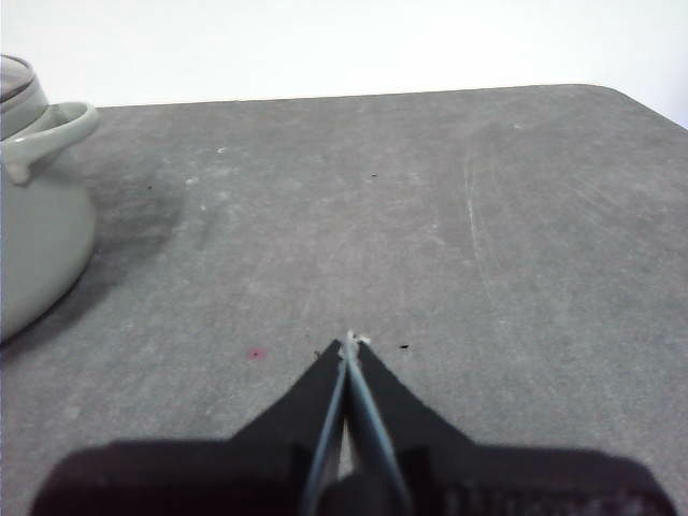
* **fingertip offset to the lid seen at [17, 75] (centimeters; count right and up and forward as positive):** (-21.1, +6.8, +22.1)
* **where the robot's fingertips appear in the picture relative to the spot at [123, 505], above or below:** above
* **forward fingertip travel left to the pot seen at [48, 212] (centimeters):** 18.1
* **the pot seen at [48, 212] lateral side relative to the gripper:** left
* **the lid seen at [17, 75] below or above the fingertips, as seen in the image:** above
